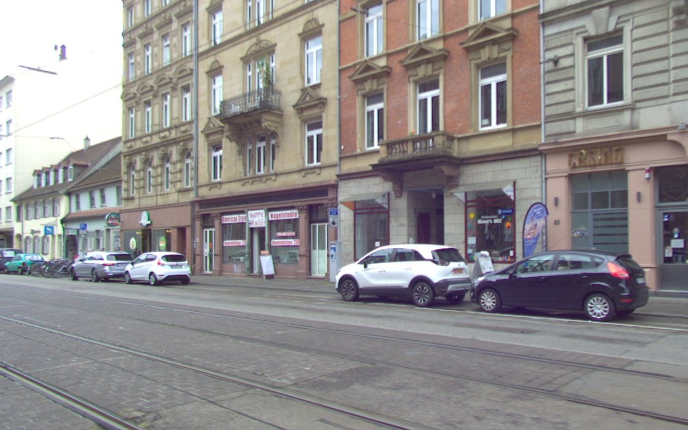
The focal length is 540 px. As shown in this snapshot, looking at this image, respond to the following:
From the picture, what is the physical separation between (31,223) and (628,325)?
5351 cm

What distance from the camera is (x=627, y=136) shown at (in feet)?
47.9

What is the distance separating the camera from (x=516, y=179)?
16884 mm

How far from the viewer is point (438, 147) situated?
17.9m

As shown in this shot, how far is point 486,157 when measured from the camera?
17.7 m

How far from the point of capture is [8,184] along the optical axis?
184ft

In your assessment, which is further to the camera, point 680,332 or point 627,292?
point 627,292

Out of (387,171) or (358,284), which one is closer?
(358,284)

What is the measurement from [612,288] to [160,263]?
1890 cm

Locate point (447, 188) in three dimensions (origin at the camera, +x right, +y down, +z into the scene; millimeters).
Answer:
(3636, -876, 18685)

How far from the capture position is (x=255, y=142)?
27402 mm

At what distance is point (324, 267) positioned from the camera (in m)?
23.5

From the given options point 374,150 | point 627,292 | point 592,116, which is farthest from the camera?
point 374,150

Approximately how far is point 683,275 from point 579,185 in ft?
12.1

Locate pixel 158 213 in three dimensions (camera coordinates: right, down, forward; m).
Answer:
(-11.02, -0.08, 33.15)

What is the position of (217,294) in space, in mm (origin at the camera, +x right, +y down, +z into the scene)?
(-4114, 2545, 17867)

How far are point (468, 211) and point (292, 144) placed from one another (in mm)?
9827

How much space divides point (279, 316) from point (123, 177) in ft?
98.9

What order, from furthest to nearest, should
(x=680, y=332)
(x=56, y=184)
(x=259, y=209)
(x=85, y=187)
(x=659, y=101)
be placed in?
(x=56, y=184), (x=85, y=187), (x=259, y=209), (x=659, y=101), (x=680, y=332)

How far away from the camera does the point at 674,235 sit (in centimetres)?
1392

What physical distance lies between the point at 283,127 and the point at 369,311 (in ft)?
50.0

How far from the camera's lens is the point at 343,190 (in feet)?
73.2

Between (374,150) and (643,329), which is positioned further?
(374,150)
